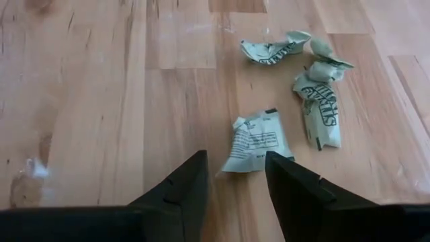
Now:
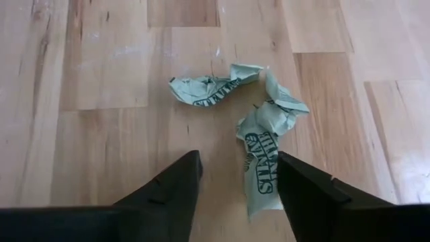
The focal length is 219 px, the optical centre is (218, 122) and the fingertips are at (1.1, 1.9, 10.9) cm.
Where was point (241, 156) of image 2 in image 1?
[299, 107]
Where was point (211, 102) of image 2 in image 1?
[272, 62]
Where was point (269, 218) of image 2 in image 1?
[329, 156]
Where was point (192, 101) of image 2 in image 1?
[258, 59]
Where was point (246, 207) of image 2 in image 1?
[315, 141]
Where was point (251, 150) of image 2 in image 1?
[310, 98]
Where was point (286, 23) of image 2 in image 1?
[318, 12]
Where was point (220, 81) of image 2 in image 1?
[278, 46]
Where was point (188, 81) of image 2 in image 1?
[253, 45]
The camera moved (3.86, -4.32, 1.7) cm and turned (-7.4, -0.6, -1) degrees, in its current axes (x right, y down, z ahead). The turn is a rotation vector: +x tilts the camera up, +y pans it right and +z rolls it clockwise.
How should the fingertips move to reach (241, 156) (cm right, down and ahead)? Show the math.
In image 1: (299, 107)
Lens distortion: small
Corrected for the turn = (299, 107) rotated by (7.4, 0.6, 1) degrees = (304, 80)
Parallax in y = 80 − 156 = -76 px
Pixels from centre = 80 − 122 = -42 px
Depth = (focal length × move down − pixels from centre × move ahead) ÷ parallax = (219 × (-4.32) − (-42) × 1.7) ÷ (-76) = (-946.08 − (-71.4)) ÷ (-76) = -874.68 ÷ (-76) = 11.5 cm
Right of the camera = (x − centre x) × depth ÷ focal length = (241 − 218) × 11.5 ÷ 219 = 1.2 cm
Down from the camera = (y − centre y) × depth ÷ focal length = (156 − 122) × 11.5 ÷ 219 = 1.8 cm
From the fingertips = (right, down, depth) − fingertips = (1.2, 1.8, 11.5) − (1.1, 1.9, 10.9) = (0.1, -0.1, 0.6) cm
Between the fingers? maybe
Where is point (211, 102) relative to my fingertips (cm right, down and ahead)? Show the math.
In image 1: (272, 62)
Lens distortion: small
Corrected for the turn = (272, 62) rotated by (7.4, 0.6, 1) degrees = (278, 31)
Parallax in y = 31 − 102 = -71 px
Pixels from centre = 31 − 122 = -91 px
Depth = (focal length × move down − pixels from centre × move ahead) ÷ parallax = (219 × (-4.32) − (-91) × 1.7) ÷ (-71) = (-946.08 − (-154.7)) ÷ (-71) = -791.38 ÷ (-71) = 11.1 cm
Right of the camera = (x − centre x) × depth ÷ focal length = (211 − 218) × 11.1 ÷ 219 = -0.4 cm
Down from the camera = (y − centre y) × depth ÷ focal length = (102 − 122) × 11.1 ÷ 219 = -1.0 cm
From the fingertips = (right, down, depth) − fingertips = (-0.4, -1.0, 11.1) − (1.1, 1.9, 10.9) = (-1.5, -2.9, 0.2) cm
Between the fingers? no
